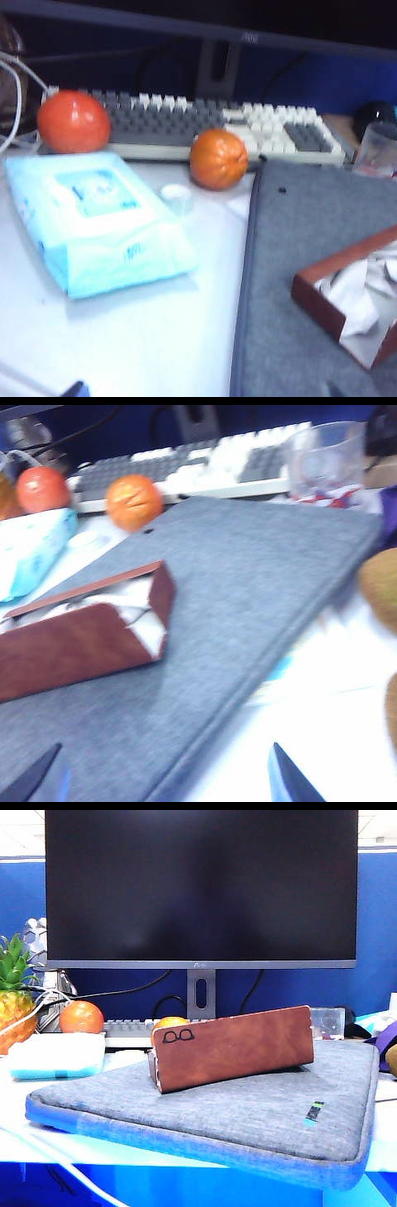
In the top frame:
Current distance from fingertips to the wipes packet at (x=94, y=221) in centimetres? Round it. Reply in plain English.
It measures 31 centimeters.

